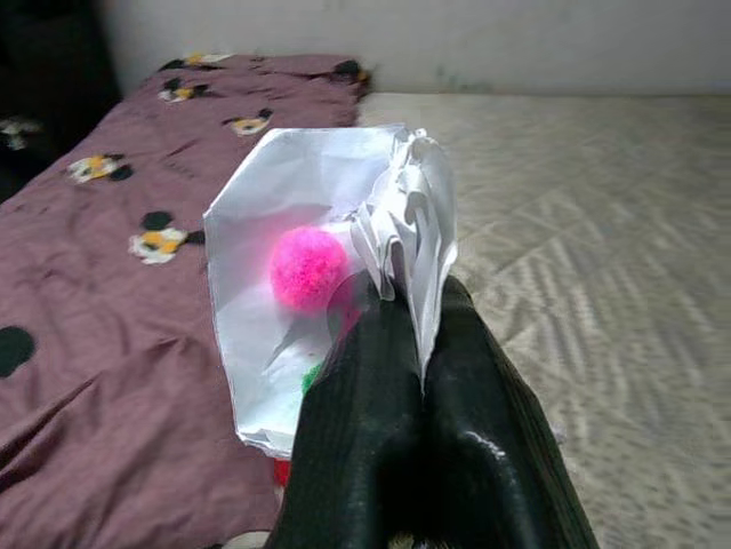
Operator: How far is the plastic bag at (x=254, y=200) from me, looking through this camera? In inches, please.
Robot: Approximately 4.3 inches
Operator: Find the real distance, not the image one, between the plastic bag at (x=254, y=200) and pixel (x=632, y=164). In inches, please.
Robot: Approximately 42.2 inches
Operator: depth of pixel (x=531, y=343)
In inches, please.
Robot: Approximately 23.3 inches
